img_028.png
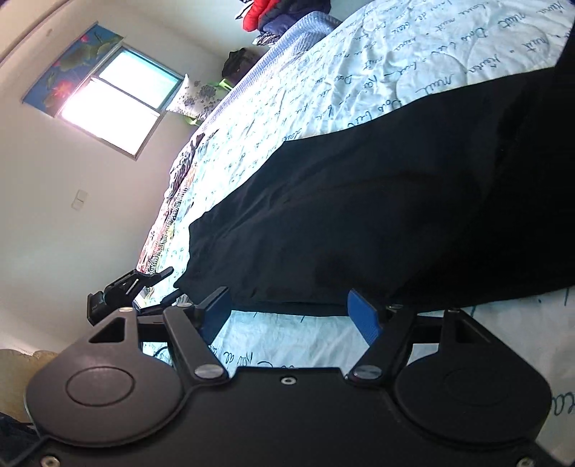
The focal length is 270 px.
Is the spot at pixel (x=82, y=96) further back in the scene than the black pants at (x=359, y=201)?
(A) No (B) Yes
(B) Yes
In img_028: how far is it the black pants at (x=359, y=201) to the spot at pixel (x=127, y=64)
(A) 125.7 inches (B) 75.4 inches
(A) 125.7 inches
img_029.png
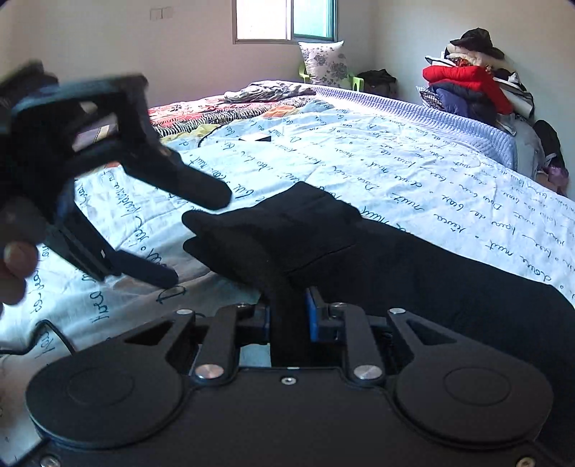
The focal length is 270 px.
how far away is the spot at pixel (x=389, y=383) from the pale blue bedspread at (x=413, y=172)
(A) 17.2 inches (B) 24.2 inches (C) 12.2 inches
(A) 17.2 inches
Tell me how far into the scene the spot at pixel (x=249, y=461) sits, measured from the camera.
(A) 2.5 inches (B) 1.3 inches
(B) 1.3 inches
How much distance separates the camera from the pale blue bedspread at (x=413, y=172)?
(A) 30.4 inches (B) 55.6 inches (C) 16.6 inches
(C) 16.6 inches
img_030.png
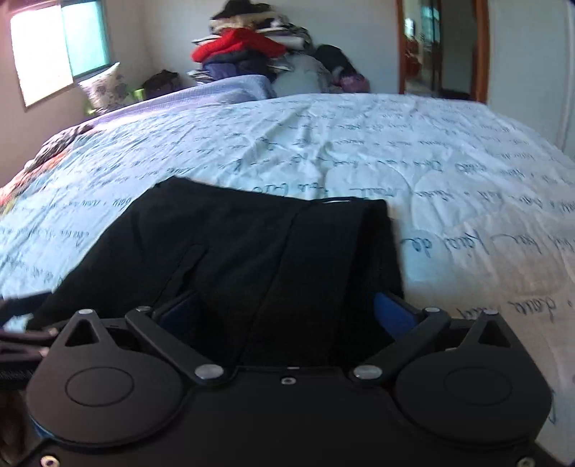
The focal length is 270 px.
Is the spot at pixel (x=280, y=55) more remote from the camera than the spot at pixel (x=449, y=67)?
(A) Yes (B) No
(B) No
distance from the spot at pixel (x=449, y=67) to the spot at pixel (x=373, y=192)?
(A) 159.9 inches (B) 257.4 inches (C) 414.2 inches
(A) 159.9 inches
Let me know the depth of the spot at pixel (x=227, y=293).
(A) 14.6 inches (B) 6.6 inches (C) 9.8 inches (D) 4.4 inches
(B) 6.6 inches
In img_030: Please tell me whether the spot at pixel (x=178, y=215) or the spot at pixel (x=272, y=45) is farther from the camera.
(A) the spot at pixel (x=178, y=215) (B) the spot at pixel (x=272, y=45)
(B) the spot at pixel (x=272, y=45)
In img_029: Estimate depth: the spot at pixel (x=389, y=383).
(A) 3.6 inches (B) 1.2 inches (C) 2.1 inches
(C) 2.1 inches
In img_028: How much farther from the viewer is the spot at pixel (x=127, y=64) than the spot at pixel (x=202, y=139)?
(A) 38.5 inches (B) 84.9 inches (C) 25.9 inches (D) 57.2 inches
(C) 25.9 inches
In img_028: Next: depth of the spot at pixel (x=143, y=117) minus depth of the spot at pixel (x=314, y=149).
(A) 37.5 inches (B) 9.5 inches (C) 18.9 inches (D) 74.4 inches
(D) 74.4 inches
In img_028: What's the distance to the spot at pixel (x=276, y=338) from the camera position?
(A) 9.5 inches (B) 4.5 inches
(A) 9.5 inches
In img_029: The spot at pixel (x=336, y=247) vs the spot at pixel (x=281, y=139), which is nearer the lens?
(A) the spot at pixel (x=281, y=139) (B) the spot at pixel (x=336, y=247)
(B) the spot at pixel (x=336, y=247)
